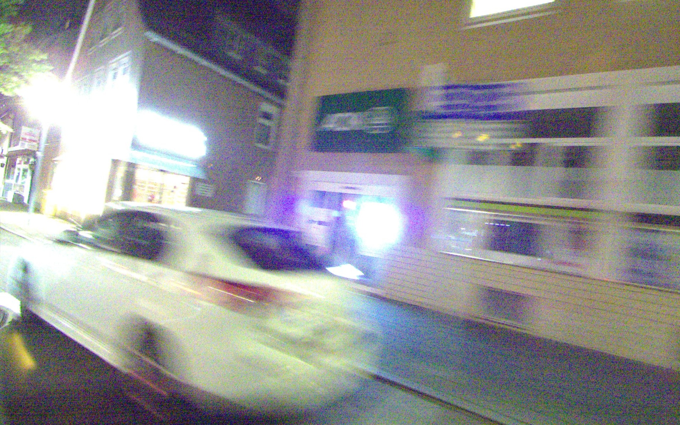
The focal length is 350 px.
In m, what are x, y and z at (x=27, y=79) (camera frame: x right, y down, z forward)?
(-11.52, -5.05, 12.83)

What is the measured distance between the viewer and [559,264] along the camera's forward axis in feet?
20.8

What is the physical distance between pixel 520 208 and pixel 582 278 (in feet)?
5.04

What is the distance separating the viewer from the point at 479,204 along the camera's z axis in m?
7.03

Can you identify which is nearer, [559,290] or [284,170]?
[559,290]

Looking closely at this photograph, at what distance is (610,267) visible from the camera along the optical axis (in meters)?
5.84

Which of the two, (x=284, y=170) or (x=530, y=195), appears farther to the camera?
(x=284, y=170)

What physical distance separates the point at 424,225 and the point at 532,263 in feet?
7.15

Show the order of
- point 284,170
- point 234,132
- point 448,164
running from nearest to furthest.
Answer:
1. point 448,164
2. point 284,170
3. point 234,132

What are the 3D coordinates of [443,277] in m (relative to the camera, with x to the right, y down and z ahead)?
(2.13, 1.11, 7.29)

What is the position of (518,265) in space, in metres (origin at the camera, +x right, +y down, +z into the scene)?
(3.31, 0.78, 6.53)

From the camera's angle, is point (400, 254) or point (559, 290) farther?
point (400, 254)

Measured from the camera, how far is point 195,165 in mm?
13818

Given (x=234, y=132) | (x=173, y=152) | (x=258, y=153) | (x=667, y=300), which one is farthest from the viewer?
(x=258, y=153)

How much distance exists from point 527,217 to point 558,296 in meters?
1.43

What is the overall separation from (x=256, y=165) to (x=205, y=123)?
2878mm

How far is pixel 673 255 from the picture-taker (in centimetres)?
554

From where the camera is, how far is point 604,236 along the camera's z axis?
5.91 m

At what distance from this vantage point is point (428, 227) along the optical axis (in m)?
7.56

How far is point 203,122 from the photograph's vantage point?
13.9 meters

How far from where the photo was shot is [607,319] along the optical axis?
18.9 ft

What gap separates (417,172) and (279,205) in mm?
3994

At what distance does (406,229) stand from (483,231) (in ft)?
5.29
